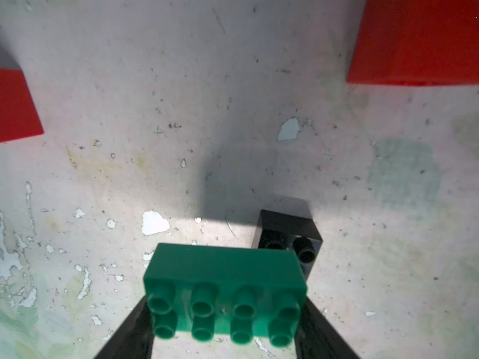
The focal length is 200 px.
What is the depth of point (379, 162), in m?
0.10
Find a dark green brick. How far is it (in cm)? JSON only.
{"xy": [235, 292], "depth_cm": 7.9}
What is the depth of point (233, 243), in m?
0.14
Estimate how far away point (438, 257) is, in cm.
12.0
